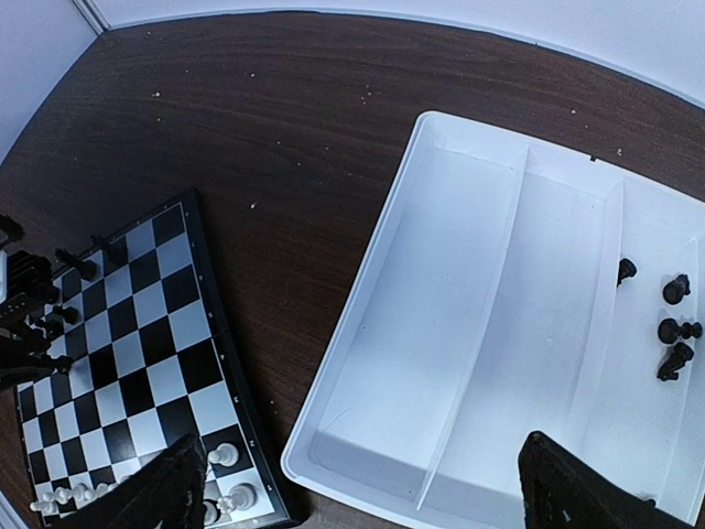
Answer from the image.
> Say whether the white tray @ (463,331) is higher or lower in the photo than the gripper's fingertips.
higher
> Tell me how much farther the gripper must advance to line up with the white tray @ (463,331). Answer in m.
roughly 0.139 m
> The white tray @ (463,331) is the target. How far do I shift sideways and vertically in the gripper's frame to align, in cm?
6.8 cm to the right and 5.2 cm down
